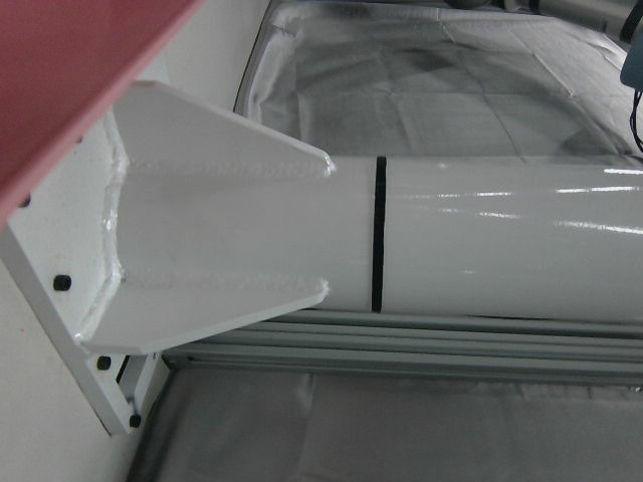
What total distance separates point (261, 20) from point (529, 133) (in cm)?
60.6

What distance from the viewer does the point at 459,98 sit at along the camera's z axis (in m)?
0.886

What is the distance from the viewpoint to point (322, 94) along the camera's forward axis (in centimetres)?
86.2

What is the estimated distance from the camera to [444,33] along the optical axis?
1.131 m

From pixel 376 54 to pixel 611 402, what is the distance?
793 millimetres

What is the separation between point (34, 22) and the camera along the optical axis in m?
0.164

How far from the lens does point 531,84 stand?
952 mm

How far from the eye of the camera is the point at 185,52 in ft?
1.652

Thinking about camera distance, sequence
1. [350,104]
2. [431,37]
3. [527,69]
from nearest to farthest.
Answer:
[350,104]
[527,69]
[431,37]

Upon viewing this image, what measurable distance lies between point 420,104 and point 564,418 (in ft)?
1.884

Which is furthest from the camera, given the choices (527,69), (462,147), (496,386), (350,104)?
(527,69)

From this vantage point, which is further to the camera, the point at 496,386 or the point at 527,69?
the point at 527,69

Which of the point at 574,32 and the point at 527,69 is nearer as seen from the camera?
the point at 527,69

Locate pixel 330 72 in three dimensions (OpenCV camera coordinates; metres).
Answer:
(0.014, -0.337, 0.928)

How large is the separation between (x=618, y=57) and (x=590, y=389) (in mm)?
893

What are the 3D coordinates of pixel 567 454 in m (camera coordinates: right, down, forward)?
(0.257, 0.225, 0.485)

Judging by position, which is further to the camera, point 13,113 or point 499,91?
point 499,91

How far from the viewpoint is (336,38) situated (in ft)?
3.469

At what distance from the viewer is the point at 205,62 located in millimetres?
587

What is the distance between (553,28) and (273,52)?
0.761m

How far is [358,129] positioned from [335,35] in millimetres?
397

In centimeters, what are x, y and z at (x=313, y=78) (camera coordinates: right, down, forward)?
(-1.8, -31.6, 90.5)

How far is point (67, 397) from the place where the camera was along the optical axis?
1.041 ft
